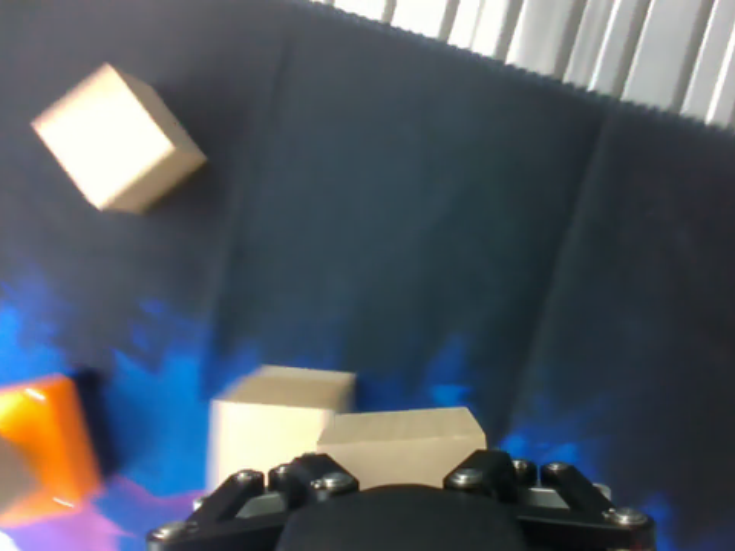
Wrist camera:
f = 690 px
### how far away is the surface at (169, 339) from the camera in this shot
19.4 inches

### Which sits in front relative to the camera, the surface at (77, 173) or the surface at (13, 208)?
The surface at (77, 173)

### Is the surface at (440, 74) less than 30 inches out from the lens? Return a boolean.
True

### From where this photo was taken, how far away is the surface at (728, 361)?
18.0 inches

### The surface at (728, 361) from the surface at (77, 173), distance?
17.2 inches

